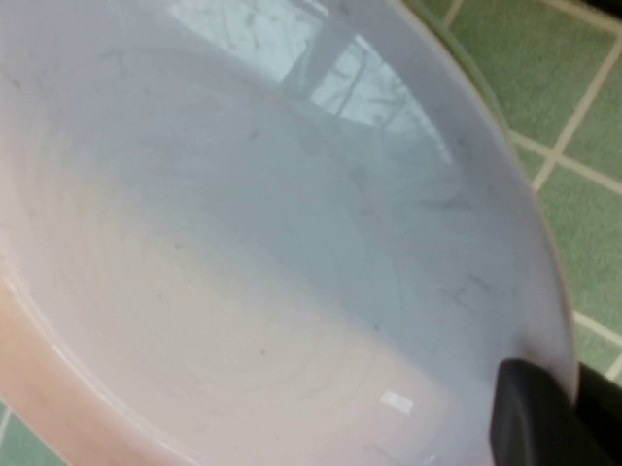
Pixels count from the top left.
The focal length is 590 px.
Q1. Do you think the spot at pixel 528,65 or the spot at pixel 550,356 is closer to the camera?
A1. The spot at pixel 550,356

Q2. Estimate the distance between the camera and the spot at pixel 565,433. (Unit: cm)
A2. 8.5 cm

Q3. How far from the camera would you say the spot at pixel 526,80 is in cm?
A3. 20.7 cm

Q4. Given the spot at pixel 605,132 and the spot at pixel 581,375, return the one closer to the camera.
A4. The spot at pixel 581,375

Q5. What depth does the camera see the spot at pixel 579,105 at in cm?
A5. 20.3 cm

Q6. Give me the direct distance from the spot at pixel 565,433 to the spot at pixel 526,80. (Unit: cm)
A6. 15.3 cm

